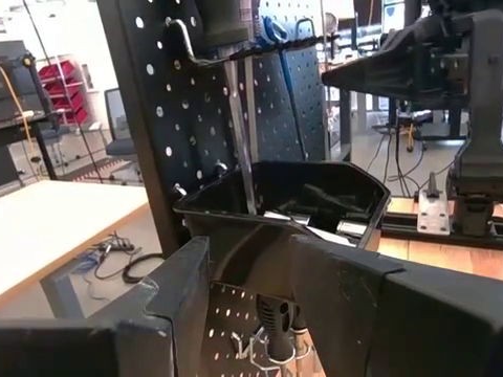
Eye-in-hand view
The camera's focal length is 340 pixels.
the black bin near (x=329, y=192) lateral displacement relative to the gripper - Right by 2.7 inches
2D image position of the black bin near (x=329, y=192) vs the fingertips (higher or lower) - Higher
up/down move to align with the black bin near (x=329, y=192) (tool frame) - Down by 1.2 inches
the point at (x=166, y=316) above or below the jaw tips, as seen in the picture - Below
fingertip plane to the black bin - 5.5 inches
